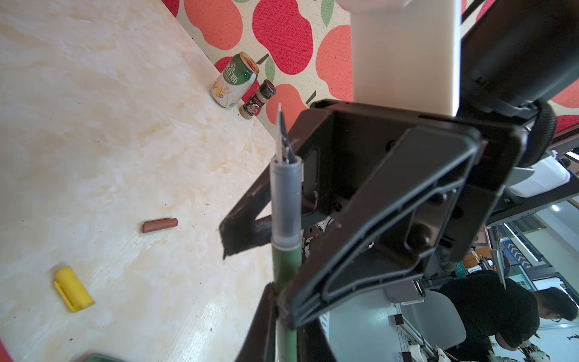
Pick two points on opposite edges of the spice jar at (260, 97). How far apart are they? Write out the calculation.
True size ≈ 11.2 cm
Endpoints: (244, 117), (272, 84)
Size in the image = √((272 − 244)² + (117 − 84)²) = 43 px
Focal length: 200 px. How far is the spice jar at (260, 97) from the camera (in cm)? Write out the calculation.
Depth = focal length × true size ÷ size in the image = 200 × 11.2 ÷ 43 = 52.1 cm
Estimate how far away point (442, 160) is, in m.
0.07
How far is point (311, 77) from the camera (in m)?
0.58
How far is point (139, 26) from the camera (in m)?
0.41
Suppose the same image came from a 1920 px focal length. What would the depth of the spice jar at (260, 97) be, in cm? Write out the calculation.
Depth = focal length × true size ÷ size in the image = 1920 × 11.2 ÷ 43 = 500.1 cm
